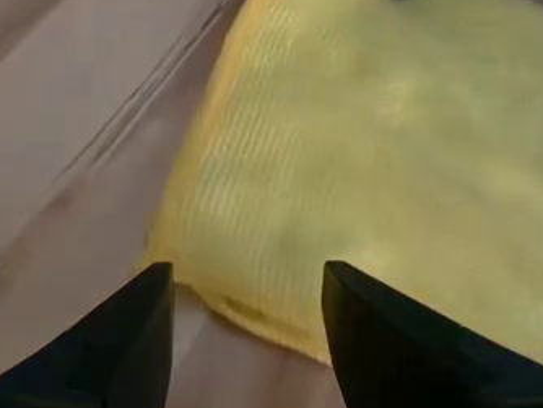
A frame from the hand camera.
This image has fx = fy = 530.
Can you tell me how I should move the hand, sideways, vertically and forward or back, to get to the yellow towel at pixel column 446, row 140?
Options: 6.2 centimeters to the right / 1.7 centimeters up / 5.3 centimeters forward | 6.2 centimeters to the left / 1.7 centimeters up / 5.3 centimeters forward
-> 6.2 centimeters to the right / 1.7 centimeters up / 5.3 centimeters forward
